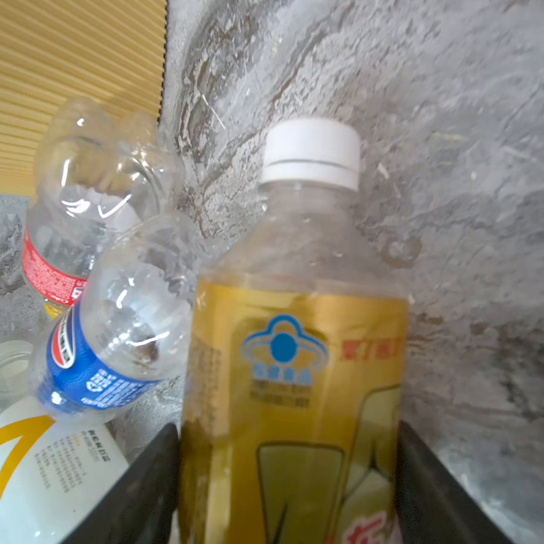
[request] What's the image-vertical offset of the gold-label bottle at (294,349) from the gripper's line in the wrist camera?
[A] 4.0 centimetres down
[B] 4.0 centimetres up
[reply] B
[request] how much left or right till im lined up with the gold-label bottle at (294,349)
[cm]
[reply] 0.3 centimetres to the right.
